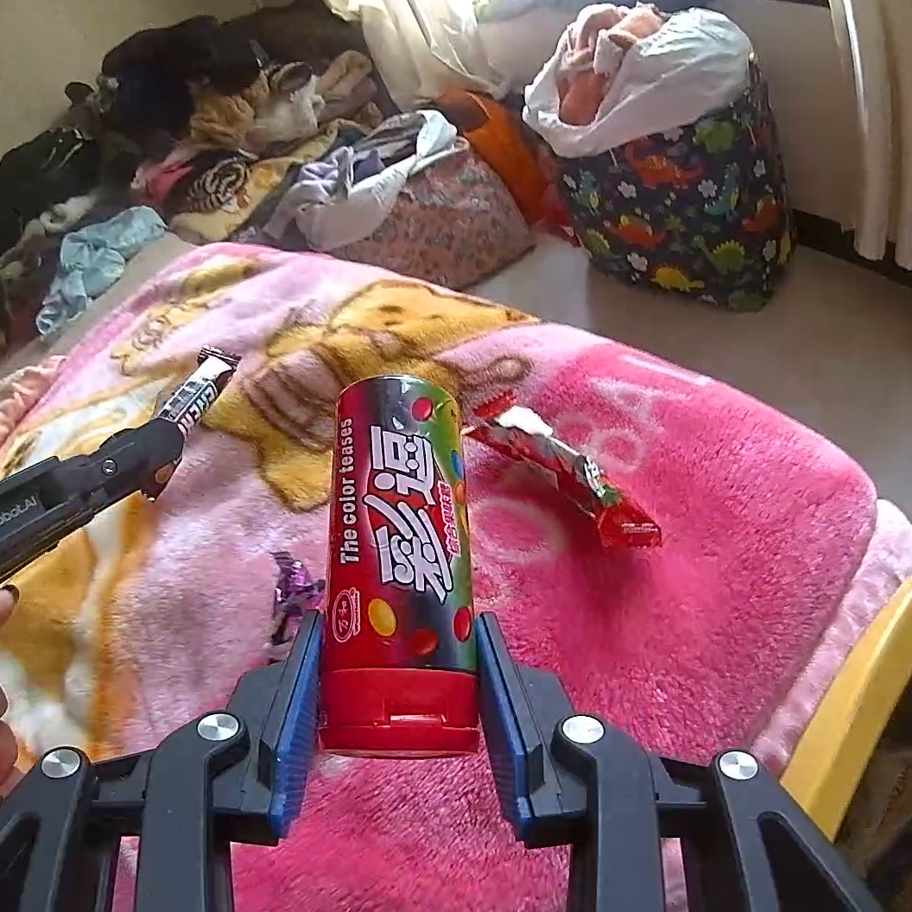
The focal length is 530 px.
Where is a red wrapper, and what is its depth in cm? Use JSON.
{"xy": [564, 469], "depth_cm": 20.2}
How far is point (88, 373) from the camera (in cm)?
61.8
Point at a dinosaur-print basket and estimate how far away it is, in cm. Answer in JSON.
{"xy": [680, 197], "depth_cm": 75.4}
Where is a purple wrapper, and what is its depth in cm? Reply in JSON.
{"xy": [294, 585], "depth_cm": 19.9}
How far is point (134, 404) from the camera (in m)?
0.463
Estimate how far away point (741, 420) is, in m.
0.206
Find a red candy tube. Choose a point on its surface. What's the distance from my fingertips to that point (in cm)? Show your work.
Where the fingertips would meet: pixel (405, 642), depth: about 12.9 cm
Red candy tube: pixel (398, 551), depth: about 11.2 cm
Forward = object depth - fingertip depth = 11.2 - 12.9 = -1.7 cm
Right of the fingertips: about -0.2 cm
Down from the fingertips: about -2.5 cm
Total distance = sqrt(forward^2 + right^2 + down^2) = sqrt((-1.7)^2 + (-0.2)^2 + (-2.5)^2) = 3.0 cm
